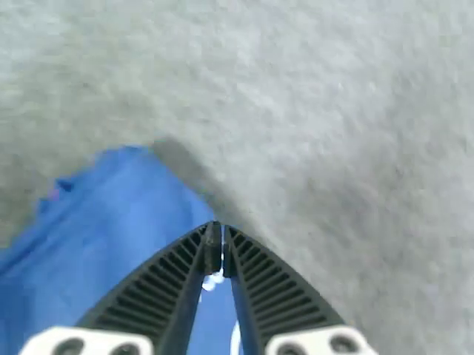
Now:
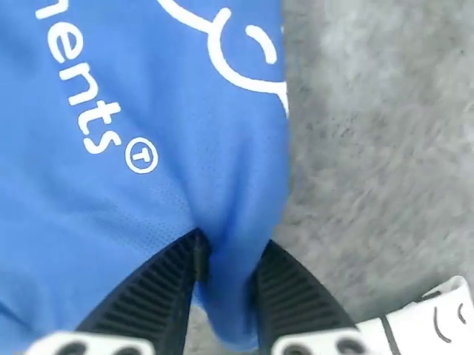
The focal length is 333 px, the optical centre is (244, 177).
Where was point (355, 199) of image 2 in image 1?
out of view
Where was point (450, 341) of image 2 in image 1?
out of view
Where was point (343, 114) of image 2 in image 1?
[449, 312]
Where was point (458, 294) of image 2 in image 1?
out of view
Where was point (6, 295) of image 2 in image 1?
out of view
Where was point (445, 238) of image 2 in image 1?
out of view
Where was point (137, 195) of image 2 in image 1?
out of view
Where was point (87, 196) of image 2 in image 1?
out of view
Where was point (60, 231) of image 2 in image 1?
out of view
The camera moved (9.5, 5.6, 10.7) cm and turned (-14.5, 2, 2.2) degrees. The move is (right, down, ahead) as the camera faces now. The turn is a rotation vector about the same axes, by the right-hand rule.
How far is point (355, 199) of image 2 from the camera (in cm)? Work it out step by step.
In image 1: out of view, so can't triangulate
Estimated depth ≈ 16.3 cm
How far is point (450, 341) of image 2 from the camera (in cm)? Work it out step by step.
In image 1: out of view, so can't triangulate
Estimated depth ≈ 17.0 cm
